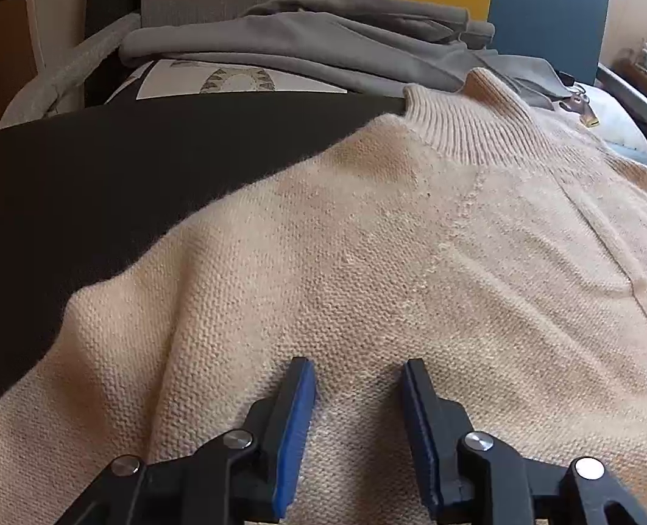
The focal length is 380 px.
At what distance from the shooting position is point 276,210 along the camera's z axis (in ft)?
0.524

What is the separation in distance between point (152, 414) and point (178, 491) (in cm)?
4.7

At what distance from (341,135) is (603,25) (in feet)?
3.174

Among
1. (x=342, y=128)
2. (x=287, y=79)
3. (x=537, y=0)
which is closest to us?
(x=342, y=128)

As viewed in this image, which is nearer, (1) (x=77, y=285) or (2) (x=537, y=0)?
(1) (x=77, y=285)

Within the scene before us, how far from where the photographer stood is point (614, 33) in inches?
32.47

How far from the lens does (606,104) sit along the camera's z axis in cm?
60.6

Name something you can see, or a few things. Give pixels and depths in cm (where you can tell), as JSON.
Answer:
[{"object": "black table", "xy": [30, 211]}, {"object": "cream knit sweater", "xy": [487, 272], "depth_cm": 14.3}]

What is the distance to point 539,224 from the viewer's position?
16.7 cm

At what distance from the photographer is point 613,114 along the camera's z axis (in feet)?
1.925

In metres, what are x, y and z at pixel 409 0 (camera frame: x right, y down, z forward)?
(0.144, -0.481, 0.551)

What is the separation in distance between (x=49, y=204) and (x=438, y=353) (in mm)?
235

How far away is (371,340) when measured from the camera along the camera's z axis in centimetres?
12.2

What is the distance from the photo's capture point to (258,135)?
237 mm

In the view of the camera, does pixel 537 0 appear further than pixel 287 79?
Yes

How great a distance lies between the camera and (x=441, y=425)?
0.269 ft

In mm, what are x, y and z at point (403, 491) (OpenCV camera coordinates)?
(21, 65, 90)

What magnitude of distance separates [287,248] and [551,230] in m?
0.131
